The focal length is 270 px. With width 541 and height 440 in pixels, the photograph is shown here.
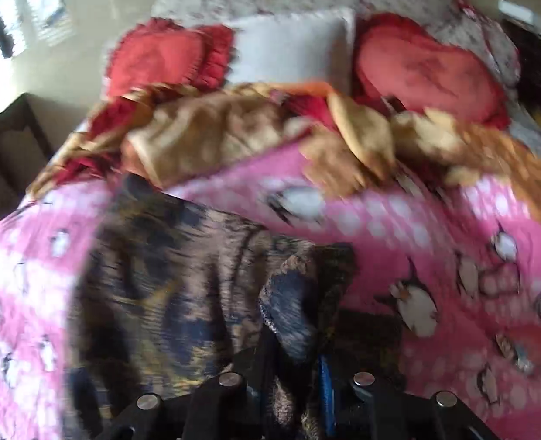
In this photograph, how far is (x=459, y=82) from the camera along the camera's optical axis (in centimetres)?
44.5

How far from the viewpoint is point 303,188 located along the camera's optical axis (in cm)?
23.4

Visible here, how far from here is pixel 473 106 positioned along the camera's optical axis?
17.06 inches

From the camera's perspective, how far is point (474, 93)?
17.13 inches

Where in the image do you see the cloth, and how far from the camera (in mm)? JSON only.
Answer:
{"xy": [185, 281], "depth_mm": 163}

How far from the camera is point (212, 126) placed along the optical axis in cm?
27.8

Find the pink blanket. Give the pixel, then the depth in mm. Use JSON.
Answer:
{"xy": [443, 255], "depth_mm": 185}

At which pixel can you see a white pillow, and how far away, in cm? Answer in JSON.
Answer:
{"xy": [294, 45], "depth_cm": 50.8}

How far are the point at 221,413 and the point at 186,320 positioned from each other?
0.099 metres

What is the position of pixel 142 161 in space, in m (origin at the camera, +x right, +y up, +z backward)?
(-0.133, 0.065, -0.254)

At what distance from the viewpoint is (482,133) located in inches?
10.20

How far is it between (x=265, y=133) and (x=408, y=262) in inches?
7.65

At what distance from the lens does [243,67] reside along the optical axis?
525 mm

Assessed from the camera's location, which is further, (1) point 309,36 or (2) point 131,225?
(1) point 309,36

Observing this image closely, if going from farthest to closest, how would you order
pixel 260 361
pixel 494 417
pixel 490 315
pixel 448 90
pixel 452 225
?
pixel 448 90, pixel 452 225, pixel 490 315, pixel 494 417, pixel 260 361

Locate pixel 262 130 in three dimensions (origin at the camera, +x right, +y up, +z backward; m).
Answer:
(-0.010, 0.098, -0.283)

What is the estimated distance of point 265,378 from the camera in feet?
0.247

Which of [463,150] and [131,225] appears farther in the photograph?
[463,150]

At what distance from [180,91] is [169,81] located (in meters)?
0.128

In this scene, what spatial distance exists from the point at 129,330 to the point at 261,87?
37.1cm
